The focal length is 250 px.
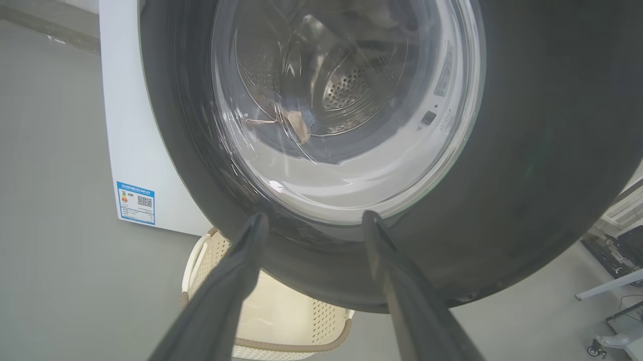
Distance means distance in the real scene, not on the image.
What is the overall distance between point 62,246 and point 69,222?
60 millimetres

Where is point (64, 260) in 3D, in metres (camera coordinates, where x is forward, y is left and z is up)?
(0.441, 0.491, -0.129)

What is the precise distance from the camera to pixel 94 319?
401 mm

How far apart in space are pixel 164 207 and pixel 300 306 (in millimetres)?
375

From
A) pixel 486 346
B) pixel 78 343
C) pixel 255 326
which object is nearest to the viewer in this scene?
pixel 78 343

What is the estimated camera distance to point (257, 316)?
52.7 cm

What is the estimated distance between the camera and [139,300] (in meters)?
0.452

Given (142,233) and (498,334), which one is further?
(498,334)

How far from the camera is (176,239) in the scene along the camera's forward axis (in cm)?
57.0

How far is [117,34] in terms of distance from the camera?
12.21 inches

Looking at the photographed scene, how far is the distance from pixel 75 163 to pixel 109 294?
380 millimetres

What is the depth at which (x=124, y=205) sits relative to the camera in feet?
1.625

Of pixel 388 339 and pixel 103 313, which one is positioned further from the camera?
pixel 388 339

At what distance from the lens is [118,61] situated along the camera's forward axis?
0.329 meters

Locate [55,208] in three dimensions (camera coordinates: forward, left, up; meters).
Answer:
(0.497, 0.573, -0.033)

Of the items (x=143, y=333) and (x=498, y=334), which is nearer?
(x=143, y=333)

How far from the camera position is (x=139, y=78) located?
1.132 feet

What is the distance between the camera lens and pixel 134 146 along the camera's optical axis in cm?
41.1

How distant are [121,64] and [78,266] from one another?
0.387m

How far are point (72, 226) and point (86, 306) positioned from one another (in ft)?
0.611

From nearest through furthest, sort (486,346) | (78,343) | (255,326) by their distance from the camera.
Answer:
(78,343) < (255,326) < (486,346)

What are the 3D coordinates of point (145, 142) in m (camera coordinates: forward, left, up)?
(0.407, 0.300, 0.087)

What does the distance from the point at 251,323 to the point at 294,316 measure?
9.7cm
